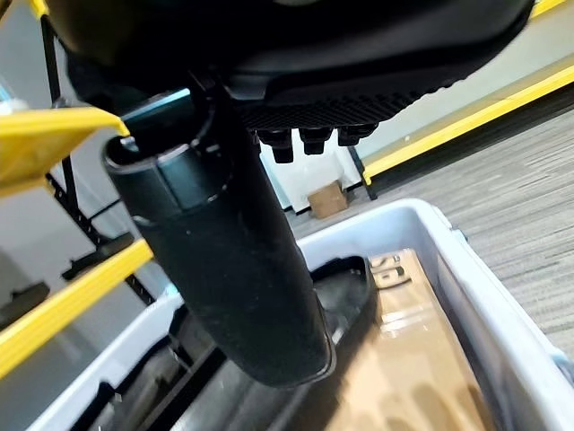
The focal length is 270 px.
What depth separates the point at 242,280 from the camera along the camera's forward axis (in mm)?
66

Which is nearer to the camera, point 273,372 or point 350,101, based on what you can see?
point 350,101

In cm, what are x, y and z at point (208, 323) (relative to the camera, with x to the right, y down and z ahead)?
(-2.2, 2.7, 7.4)

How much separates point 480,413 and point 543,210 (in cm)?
103.6

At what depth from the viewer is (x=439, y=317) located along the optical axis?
0.22m

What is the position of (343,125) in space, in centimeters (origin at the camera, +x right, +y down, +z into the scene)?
(1.6, -2.9, 7.9)

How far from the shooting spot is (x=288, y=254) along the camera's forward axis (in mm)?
73

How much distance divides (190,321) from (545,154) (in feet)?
4.84

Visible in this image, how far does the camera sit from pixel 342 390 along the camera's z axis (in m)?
0.21

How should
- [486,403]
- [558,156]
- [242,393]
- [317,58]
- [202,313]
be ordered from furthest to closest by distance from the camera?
[558,156]
[242,393]
[486,403]
[202,313]
[317,58]

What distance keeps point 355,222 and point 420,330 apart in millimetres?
183

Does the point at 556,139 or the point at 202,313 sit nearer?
the point at 202,313

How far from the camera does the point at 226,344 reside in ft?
0.26

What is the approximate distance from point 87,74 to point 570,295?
0.90 metres

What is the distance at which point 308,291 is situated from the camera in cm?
8.3

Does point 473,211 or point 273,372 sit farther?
point 473,211

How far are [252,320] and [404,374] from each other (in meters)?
0.17

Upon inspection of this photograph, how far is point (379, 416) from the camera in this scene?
0.18m

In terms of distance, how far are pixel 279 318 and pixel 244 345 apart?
1.4 cm

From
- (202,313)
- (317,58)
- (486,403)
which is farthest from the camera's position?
(486,403)

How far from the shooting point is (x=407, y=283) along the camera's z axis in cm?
27.2

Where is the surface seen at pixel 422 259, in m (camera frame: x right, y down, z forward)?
(0.154, 0.041, 0.307)

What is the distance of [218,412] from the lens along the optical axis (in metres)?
0.22
